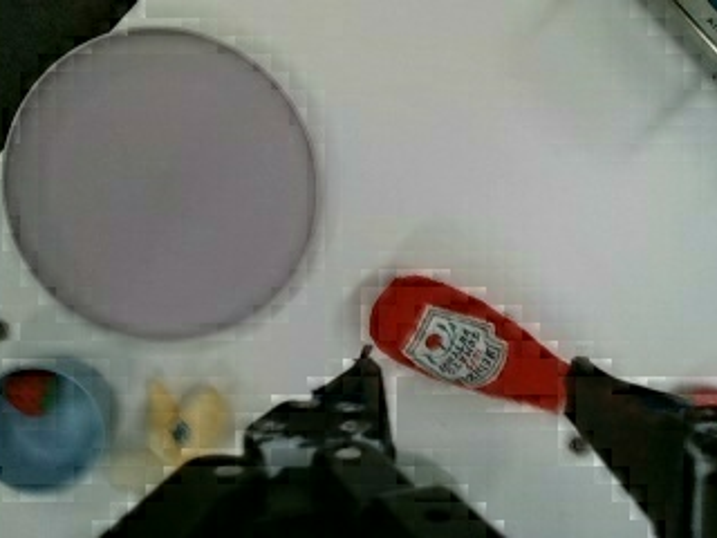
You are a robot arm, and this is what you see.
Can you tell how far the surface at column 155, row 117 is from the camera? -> 538 mm
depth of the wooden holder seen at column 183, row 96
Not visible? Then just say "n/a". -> n/a
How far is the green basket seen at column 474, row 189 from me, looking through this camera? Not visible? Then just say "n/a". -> n/a
